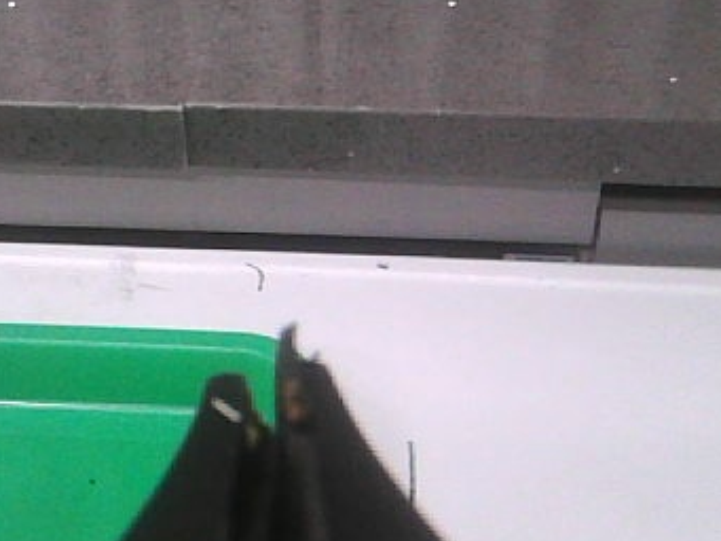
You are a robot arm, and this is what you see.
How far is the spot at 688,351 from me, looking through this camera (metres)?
0.537

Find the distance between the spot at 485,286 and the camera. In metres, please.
0.578

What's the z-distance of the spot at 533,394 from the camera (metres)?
0.507

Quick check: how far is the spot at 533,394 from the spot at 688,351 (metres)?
0.086

